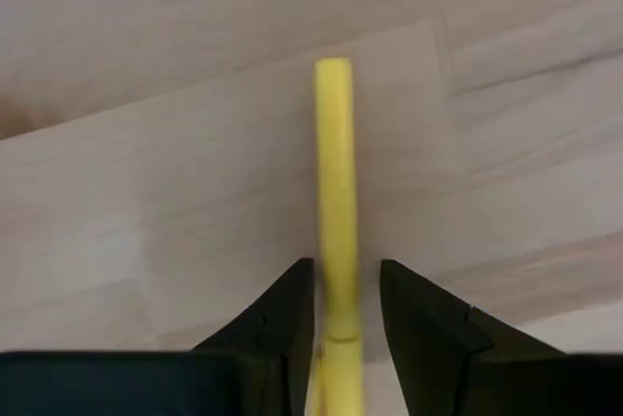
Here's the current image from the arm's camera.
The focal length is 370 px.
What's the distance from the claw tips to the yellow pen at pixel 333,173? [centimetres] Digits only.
3.1

